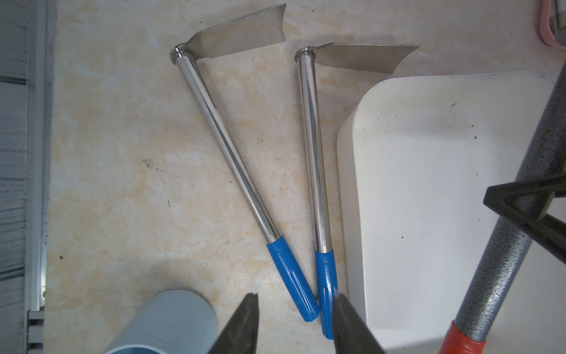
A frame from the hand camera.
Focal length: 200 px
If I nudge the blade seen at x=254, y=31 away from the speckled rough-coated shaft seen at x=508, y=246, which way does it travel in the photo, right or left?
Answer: Left.
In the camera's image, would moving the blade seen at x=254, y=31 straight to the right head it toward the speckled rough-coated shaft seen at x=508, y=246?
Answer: Yes.
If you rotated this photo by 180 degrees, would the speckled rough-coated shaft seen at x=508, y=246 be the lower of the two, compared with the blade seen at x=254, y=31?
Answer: No.
